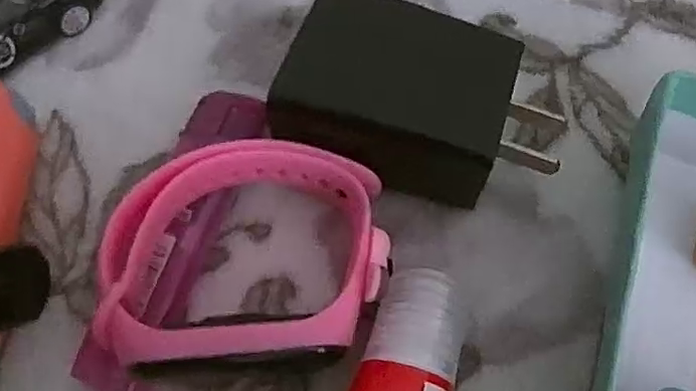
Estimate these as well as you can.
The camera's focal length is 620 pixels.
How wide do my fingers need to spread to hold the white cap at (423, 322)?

18 mm

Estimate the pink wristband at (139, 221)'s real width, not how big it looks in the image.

61 mm

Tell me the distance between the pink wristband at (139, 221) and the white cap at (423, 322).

62 mm

